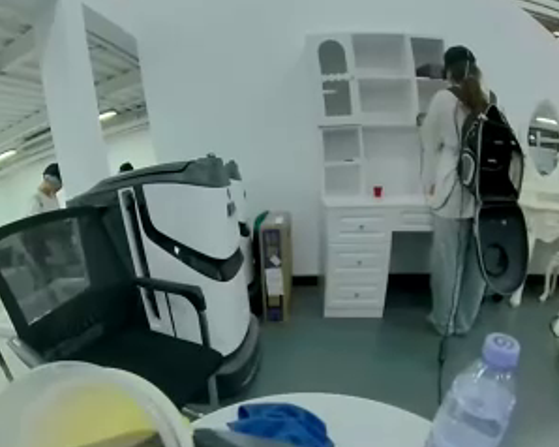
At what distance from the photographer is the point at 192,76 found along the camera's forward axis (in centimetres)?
216.4

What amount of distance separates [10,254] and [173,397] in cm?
68.5

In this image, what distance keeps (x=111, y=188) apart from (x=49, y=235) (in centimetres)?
31.1

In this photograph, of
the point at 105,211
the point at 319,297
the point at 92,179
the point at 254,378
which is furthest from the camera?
the point at 319,297

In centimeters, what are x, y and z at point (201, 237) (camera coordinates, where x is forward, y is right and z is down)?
(104.1, -28.8, 4.8)

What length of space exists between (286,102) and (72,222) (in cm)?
179.5

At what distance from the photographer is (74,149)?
1.367 meters

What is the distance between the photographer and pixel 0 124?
3.086 meters

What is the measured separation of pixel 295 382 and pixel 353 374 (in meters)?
0.305

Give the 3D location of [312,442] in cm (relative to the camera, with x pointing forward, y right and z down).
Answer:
(27.4, 5.4, 24.4)

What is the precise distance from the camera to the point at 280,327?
175.5 cm

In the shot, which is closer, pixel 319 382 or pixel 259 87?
pixel 319 382

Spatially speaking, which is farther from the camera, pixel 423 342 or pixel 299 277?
pixel 299 277

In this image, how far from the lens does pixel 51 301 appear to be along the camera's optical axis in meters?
0.674

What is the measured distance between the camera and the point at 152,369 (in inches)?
29.07

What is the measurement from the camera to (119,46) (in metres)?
2.145

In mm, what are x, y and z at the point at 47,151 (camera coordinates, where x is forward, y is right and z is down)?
(4060, -4033, -1573)

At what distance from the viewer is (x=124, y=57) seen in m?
2.636

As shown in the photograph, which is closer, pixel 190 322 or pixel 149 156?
pixel 190 322

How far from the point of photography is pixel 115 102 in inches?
150.00

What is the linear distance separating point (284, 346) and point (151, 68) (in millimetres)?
2379

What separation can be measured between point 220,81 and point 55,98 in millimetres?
1229

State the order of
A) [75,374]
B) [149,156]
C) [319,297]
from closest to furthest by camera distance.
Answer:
[75,374] → [319,297] → [149,156]
